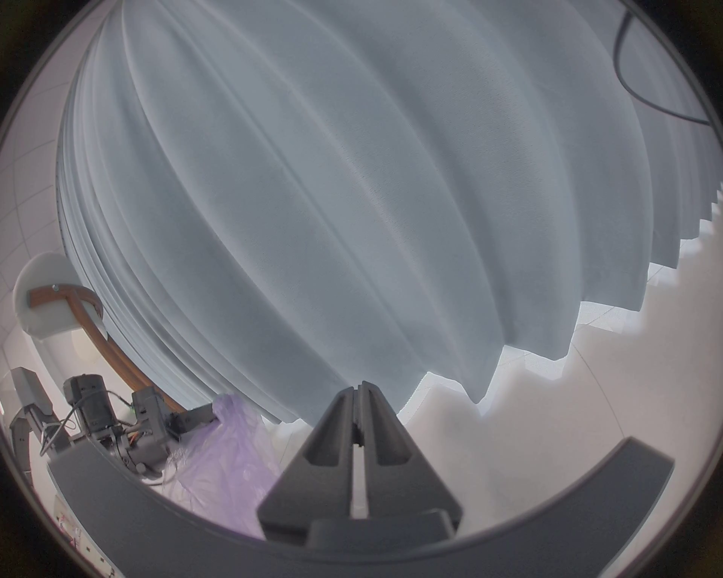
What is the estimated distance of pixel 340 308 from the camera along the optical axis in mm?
300

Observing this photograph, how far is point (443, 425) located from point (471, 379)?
6.01 inches

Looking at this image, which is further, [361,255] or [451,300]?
[361,255]

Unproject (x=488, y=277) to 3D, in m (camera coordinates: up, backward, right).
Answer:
(0.019, -0.250, 0.186)

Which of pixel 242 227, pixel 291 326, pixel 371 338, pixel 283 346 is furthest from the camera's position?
pixel 283 346

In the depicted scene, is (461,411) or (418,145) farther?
(461,411)

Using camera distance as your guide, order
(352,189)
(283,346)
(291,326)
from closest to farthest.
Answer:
1. (352,189)
2. (291,326)
3. (283,346)

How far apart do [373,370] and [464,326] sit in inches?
7.41

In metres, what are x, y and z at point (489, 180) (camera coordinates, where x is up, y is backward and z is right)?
(0.118, -0.170, 0.140)

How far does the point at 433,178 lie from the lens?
0.19m

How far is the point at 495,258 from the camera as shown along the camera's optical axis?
9.03 inches

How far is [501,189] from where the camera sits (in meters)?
0.17

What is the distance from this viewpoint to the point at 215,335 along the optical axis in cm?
31.4

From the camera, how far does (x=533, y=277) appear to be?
0.653 ft

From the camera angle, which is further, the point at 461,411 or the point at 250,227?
the point at 461,411

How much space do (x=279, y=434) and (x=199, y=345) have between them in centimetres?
41.3

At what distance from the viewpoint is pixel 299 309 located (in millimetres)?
274

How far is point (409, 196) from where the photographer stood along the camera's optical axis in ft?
0.55

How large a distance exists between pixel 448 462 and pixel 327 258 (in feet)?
1.32

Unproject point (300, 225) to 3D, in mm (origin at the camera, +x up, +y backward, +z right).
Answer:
(92, -264, -85)

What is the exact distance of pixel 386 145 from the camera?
0.506 feet

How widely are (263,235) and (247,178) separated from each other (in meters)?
0.09

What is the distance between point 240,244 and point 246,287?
0.486 ft
